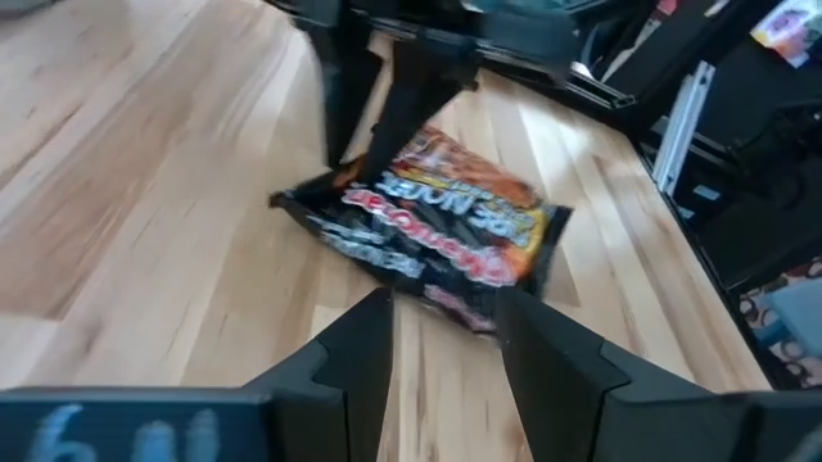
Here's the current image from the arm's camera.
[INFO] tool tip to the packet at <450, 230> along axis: 112 millimetres
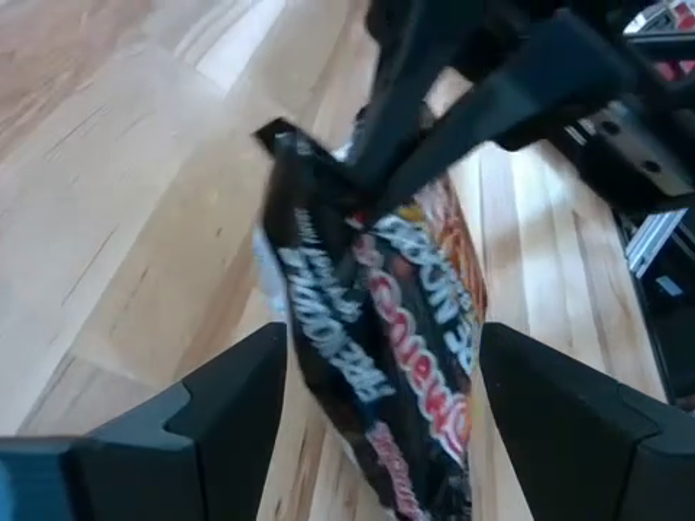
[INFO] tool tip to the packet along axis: 24 millimetres
